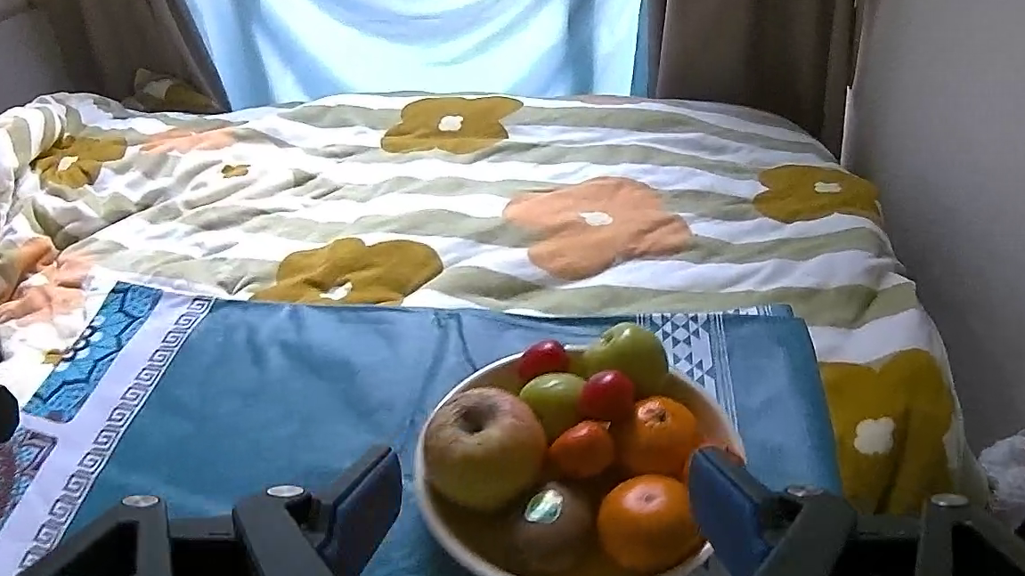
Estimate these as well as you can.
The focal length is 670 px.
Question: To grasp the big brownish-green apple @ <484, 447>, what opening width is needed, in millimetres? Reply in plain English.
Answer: From the image, the width of the big brownish-green apple @ <484, 447> is estimated at 71 mm.

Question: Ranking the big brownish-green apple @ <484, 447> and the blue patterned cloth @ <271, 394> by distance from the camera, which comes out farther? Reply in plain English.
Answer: Out of the big brownish-green apple @ <484, 447> and the blue patterned cloth @ <271, 394>, the one further from the camera is the blue patterned cloth.

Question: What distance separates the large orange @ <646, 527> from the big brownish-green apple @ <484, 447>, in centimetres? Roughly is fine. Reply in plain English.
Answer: Going straight from the large orange @ <646, 527> to the big brownish-green apple @ <484, 447> covers 10 cm.

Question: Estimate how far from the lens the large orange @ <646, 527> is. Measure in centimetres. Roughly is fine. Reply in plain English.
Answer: Seen from the camera, the large orange @ <646, 527> lies at a depth of 33 cm.

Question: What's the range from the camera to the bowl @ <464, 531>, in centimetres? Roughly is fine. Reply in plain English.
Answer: In this image, the depth of the bowl @ <464, 531> is roughly 35 cm.

